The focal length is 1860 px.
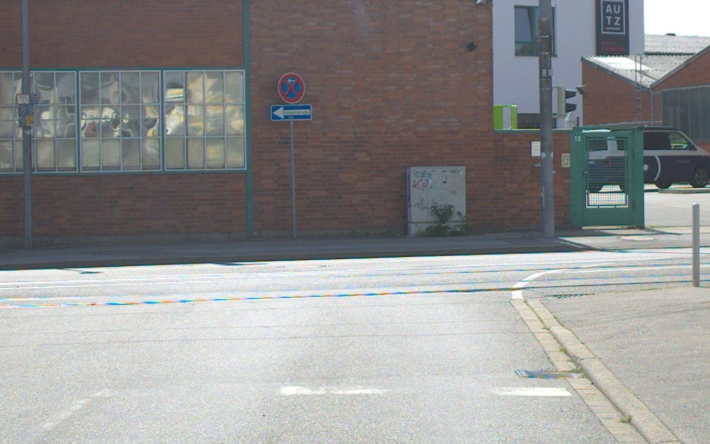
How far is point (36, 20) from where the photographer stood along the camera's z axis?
35803mm

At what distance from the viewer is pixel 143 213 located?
3632 centimetres

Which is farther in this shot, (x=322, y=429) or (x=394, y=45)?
(x=394, y=45)

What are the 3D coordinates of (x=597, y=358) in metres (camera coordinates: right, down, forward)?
(1.81, 1.01, 13.82)

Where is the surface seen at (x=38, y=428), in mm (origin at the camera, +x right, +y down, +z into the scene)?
(-1789, 1161, 10604)

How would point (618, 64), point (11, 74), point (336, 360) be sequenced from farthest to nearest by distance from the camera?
1. point (618, 64)
2. point (11, 74)
3. point (336, 360)

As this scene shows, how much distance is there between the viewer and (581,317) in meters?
17.5

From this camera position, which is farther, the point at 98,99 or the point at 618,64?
the point at 618,64

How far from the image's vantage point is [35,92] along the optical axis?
117ft

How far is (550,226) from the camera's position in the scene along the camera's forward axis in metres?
37.8

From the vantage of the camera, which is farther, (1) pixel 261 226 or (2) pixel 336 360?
(1) pixel 261 226

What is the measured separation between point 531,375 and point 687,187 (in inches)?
1617

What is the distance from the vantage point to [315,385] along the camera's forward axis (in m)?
12.6

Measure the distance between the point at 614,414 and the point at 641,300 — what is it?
7833 mm

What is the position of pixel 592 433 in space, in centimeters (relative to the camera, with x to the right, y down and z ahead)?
(132, 117, 1033)

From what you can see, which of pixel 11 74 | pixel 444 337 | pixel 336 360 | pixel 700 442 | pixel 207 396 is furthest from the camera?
pixel 11 74

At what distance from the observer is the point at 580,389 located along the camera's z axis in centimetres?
1240

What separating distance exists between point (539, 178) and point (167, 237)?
7.60 metres

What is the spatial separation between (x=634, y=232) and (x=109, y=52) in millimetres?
10928

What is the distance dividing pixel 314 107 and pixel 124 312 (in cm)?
1758

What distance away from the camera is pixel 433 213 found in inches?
1452

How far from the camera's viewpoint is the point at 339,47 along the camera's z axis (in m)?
36.9

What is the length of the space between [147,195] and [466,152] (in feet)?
21.2
